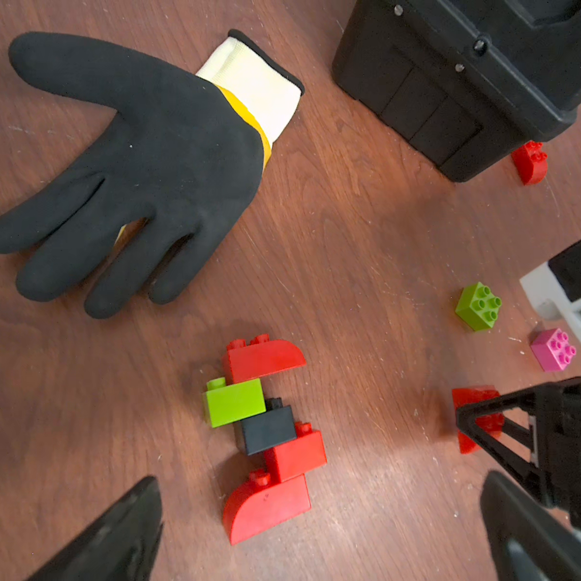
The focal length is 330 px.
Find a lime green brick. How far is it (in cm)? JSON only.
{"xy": [478, 305], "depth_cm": 30.6}
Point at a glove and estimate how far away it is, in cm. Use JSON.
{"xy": [172, 168], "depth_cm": 22.7}
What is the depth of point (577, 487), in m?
0.18
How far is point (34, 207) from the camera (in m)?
0.18
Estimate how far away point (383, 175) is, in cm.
32.7
